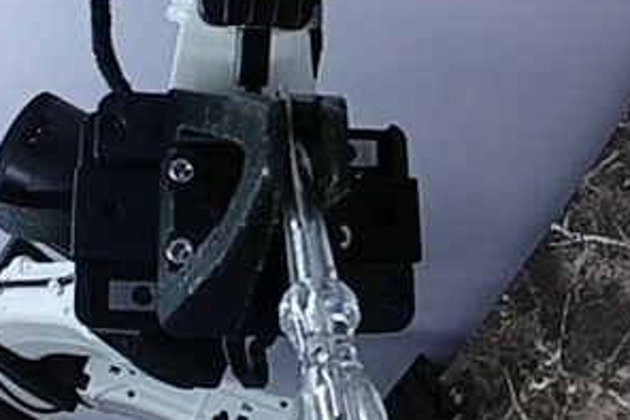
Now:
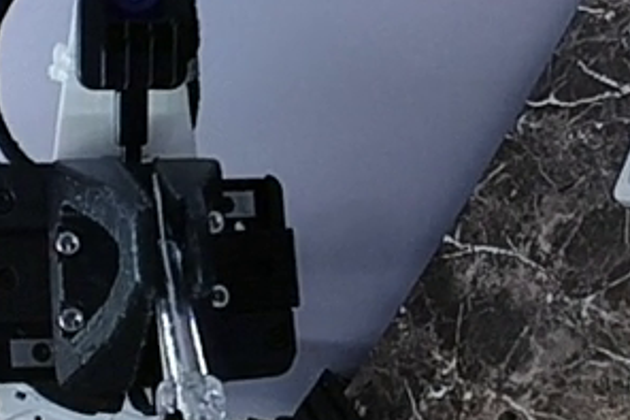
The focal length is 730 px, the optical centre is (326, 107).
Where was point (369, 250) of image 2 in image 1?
[474, 234]
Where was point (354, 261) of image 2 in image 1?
[458, 244]
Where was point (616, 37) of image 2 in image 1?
out of view
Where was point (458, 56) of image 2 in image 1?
[574, 40]
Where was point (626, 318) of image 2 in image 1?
out of view
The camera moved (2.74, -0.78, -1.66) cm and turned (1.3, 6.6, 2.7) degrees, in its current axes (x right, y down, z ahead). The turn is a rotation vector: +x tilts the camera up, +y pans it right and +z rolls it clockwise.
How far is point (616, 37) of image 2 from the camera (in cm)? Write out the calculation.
Match in image 1: out of view, so can't triangulate
Depth ~ 65.9 cm
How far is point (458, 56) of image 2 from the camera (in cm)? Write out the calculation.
Match in image 1: (574, 40)
Lens distortion: too large to triangulate
Depth ~ 75.5 cm
